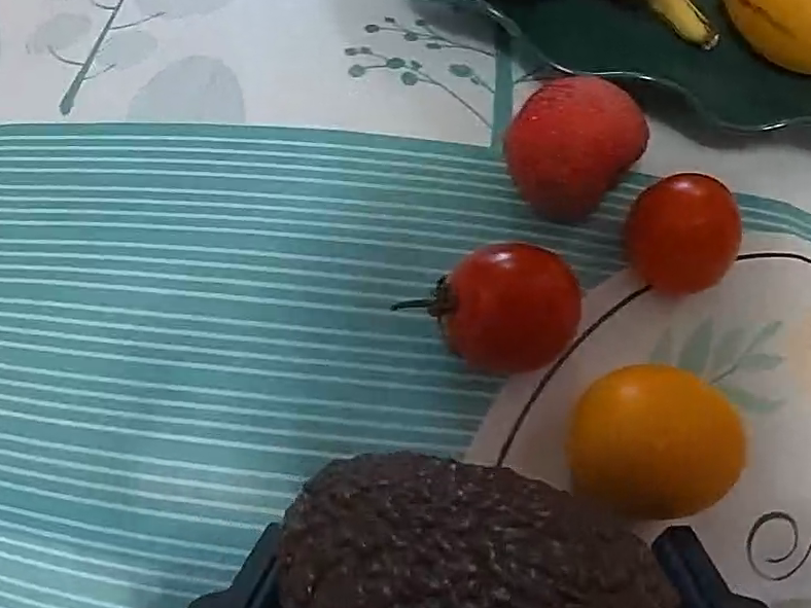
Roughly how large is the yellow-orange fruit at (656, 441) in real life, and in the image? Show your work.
Real size ≈ 3.1 cm
Edge pixels: (656, 363), (656, 520)
Size in pixels = 520 − 363 = 157 px
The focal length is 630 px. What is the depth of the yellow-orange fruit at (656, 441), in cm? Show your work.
Distance = focal length × real size ÷ size in pixels = 630 × 3.1 ÷ 157 = 12.4 cm
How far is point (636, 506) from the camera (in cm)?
11.8
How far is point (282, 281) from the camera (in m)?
0.14
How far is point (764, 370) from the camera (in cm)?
15.1
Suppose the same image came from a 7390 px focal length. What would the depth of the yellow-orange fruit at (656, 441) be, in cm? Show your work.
Distance = focal length × real size ÷ size in pixels = 7390 × 3.1 ÷ 157 = 145.9 cm
